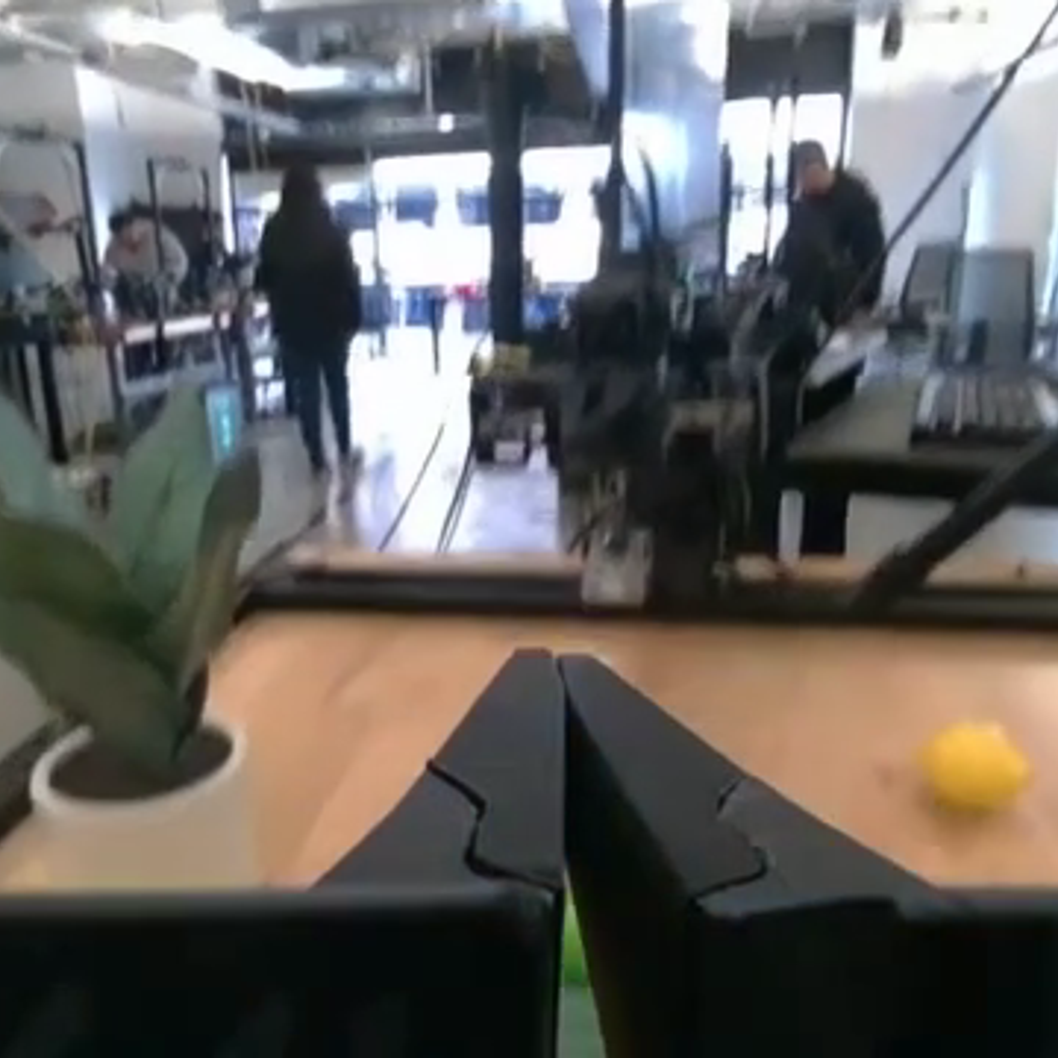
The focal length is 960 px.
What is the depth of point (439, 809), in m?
0.069
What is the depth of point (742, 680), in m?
0.654
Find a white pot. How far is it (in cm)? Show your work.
Location: (171, 839)
Edges: (37, 811), (251, 807)
Span in pixels = sqrt((251 - 37)^2 + (811 - 807)^2) = 214 px
True span ≈ 8.7 cm
Distance = focal length * true span / span in pixels = 960 * 8.7 / 214 = 39.0 cm
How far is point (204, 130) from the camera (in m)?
4.670
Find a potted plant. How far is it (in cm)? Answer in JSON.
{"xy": [95, 592], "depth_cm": 35.0}
